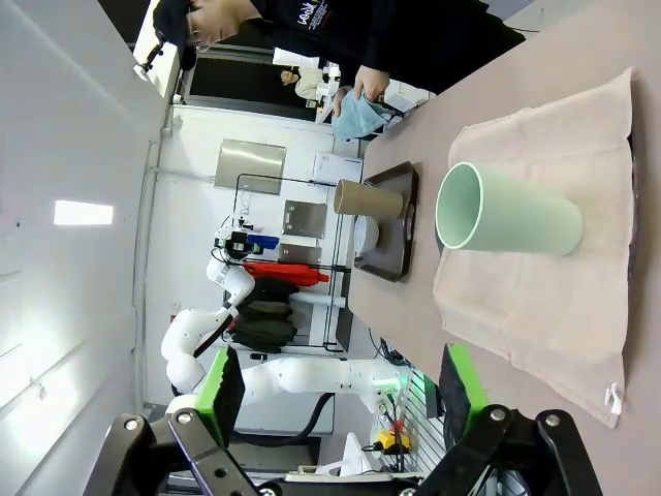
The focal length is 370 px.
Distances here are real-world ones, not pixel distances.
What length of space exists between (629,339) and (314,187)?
4.159 meters

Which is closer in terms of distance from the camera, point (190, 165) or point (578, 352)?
point (578, 352)

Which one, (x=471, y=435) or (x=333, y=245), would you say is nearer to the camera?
(x=471, y=435)

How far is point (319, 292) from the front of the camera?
439.7cm

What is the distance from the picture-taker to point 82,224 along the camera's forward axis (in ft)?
7.941

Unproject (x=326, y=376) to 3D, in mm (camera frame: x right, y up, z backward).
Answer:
(-25, -357, -1076)

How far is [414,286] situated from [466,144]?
0.336 meters

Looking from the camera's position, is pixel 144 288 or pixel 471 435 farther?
pixel 144 288

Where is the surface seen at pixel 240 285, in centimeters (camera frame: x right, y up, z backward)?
(-33.2, -10.2, -127.7)

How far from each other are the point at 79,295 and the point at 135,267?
1.361 meters

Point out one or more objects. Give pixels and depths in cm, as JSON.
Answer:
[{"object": "mat", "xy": [559, 320], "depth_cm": 37.2}, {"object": "green cup", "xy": [505, 212], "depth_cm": 31.4}]

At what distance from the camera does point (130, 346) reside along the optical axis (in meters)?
3.617

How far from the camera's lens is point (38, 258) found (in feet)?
5.967

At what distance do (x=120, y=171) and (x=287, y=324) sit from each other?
240.8cm

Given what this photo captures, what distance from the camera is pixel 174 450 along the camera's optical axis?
90mm

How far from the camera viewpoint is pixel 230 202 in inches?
162.49

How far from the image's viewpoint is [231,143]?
4.101 m

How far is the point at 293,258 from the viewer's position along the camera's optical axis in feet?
14.152
